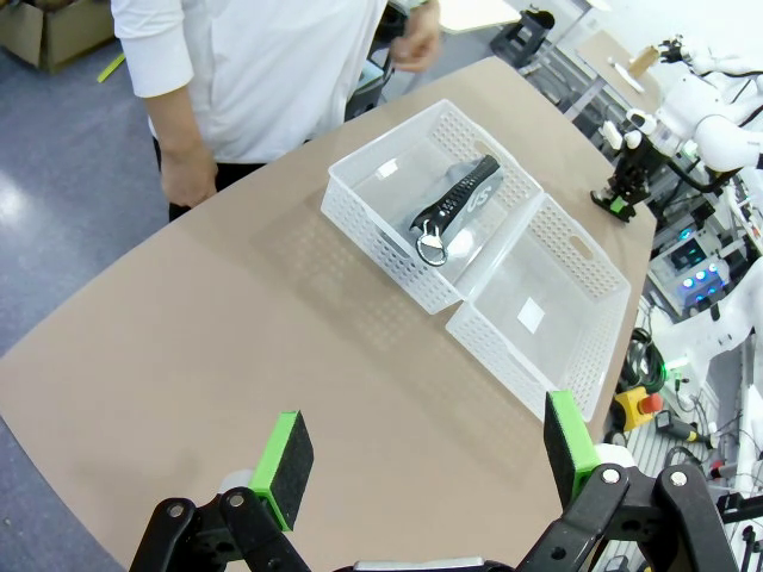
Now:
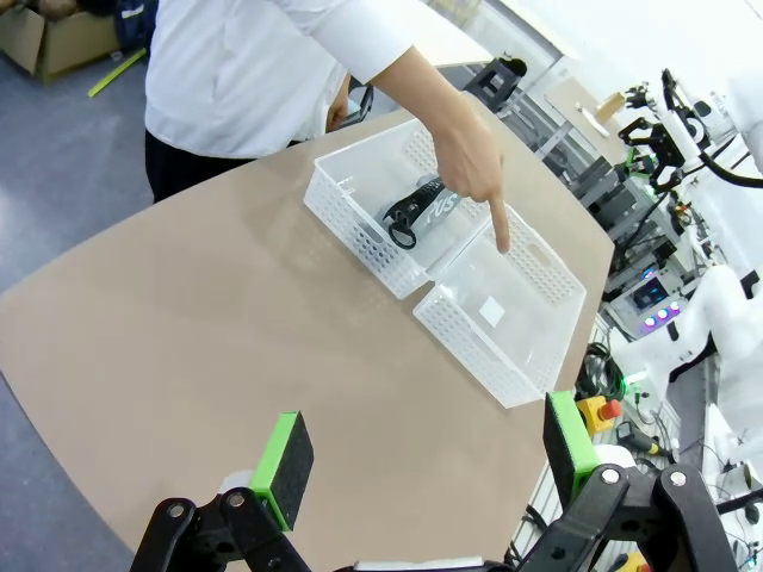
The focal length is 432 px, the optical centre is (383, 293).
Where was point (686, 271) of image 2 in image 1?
[723, 229]
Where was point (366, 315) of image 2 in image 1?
[395, 336]
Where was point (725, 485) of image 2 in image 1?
[760, 474]
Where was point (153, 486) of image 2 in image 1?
hidden
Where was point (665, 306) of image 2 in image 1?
[704, 268]
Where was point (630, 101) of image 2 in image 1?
[664, 56]
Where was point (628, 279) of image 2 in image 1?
[666, 240]
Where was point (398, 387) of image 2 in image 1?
[431, 415]
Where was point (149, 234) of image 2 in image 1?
[152, 268]
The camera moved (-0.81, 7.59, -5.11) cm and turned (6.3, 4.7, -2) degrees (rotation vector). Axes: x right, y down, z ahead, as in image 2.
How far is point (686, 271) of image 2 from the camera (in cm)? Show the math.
Same point in image 1: (723, 229)
Lens distortion: too large to triangulate
Depth by eye ≈ 243.9 cm
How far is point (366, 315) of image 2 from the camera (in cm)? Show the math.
Same point in image 1: (395, 336)
Lens distortion: small
Corrected for the turn = (395, 336) rotated by (-6.3, -4.7, 2) degrees = (357, 385)
Parallax in y = 385 − 315 = 70 px
Pixels from centre = 385 − 293 = 92 px
Depth = (focal length × move down − pixels from centre × move ahead) ÷ parallax = (432 × 7.59 − 92 × (-5.11)) ÷ 70 = (3278.88 − (-470.12)) ÷ 70 = 3749 ÷ 70 = 53.6 cm
